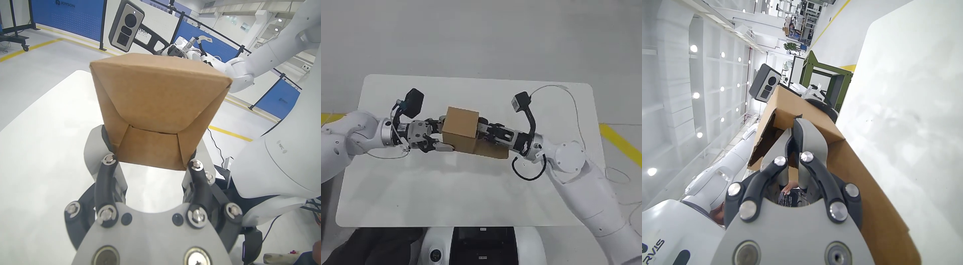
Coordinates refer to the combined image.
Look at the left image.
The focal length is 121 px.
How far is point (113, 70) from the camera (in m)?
0.066
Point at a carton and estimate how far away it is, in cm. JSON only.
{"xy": [161, 98], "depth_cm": 7.3}
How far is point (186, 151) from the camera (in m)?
0.101
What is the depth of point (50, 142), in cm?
31.7
